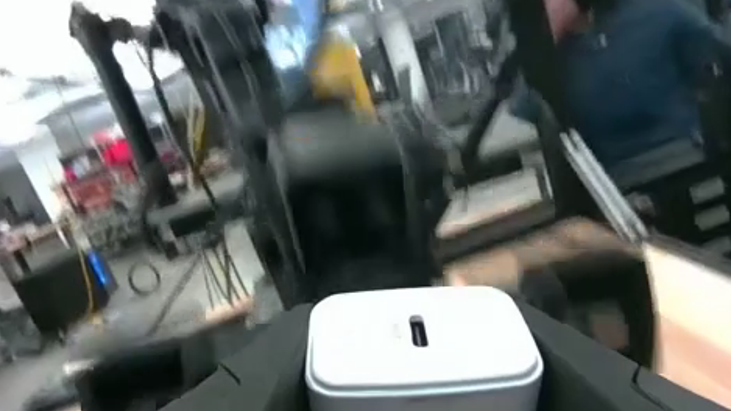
1. What is the distance between the camera and the spot at (39, 330)?
386 cm.
2. So how far away from us is the spot at (42, 41) in this picture?
407 cm.
3. What's the distance from my viewpoint to the spot at (2, 355)?
381 cm.
4. Which is closer to the camera if you compare the spot at (512, 214) and the spot at (183, 284)?
The spot at (512, 214).
5. In this picture, how far from the camera is the spot at (19, 134)?
450 cm.
6. Looking at this photo, what's the depth of the spot at (77, 119)?
473 cm.
7. Estimate the distance that separates the spot at (19, 134) and the spot at (2, 355).
192 cm.
